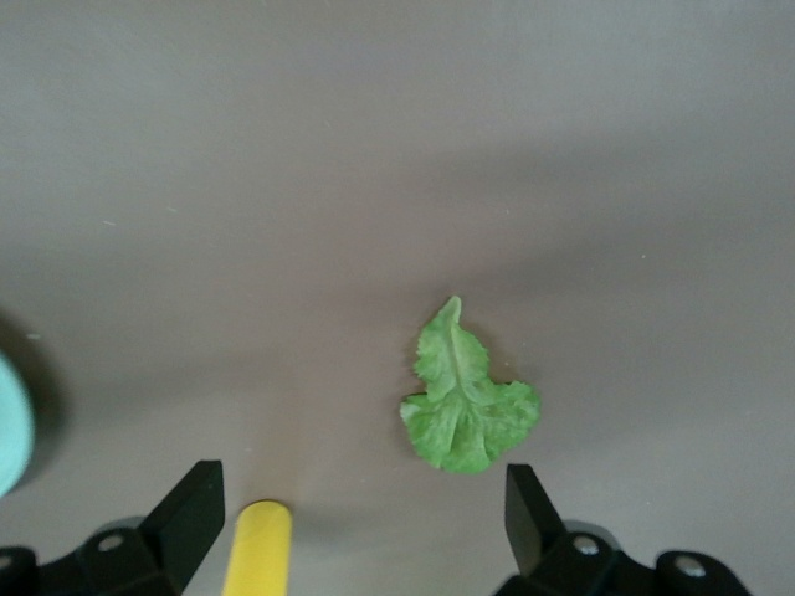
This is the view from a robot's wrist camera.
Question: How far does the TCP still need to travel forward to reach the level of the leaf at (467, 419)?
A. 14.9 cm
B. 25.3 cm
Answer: B.

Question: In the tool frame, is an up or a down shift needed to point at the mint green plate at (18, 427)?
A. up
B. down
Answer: B.

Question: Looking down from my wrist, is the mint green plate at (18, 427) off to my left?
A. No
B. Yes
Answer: B.

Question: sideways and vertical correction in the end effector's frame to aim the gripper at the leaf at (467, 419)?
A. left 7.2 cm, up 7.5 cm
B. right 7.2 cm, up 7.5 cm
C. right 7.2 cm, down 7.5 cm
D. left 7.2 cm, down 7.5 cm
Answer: C.

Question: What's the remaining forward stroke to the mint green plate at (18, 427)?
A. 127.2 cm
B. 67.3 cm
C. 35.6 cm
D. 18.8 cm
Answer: D.

